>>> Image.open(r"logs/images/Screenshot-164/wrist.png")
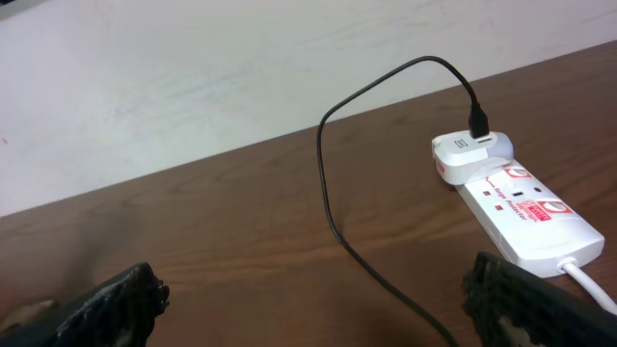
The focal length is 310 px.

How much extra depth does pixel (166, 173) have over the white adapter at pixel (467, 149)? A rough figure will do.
Looks like 34 cm.
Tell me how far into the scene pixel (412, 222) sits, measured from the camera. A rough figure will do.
Depth: 32 cm.
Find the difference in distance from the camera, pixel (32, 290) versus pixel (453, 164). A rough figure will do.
My estimate is 14 cm.
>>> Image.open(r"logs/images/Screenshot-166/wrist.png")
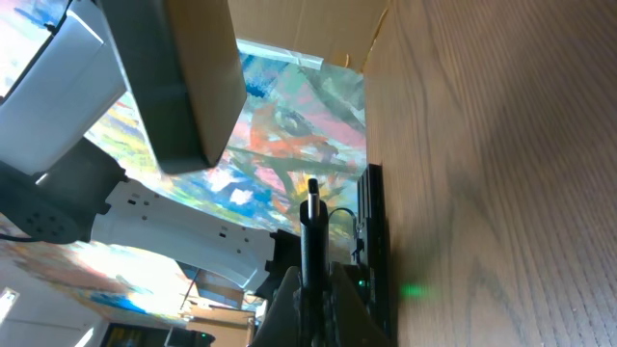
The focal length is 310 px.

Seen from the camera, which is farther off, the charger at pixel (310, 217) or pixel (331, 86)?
The more distant is pixel (331, 86).
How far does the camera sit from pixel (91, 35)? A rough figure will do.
Around 19 cm.
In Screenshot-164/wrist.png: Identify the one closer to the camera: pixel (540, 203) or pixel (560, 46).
Pixel (540, 203), I think.
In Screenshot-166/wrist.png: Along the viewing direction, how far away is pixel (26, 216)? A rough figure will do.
Around 28 cm.
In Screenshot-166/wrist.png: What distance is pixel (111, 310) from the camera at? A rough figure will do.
Close to 415 cm.
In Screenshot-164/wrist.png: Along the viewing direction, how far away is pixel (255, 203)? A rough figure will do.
The depth is 45 cm.
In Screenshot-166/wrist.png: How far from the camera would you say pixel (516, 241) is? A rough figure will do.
Maybe 22 cm.
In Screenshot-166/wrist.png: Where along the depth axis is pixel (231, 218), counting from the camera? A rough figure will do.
That's 158 cm.
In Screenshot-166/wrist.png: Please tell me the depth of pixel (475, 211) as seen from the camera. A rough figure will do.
27 cm, roughly.
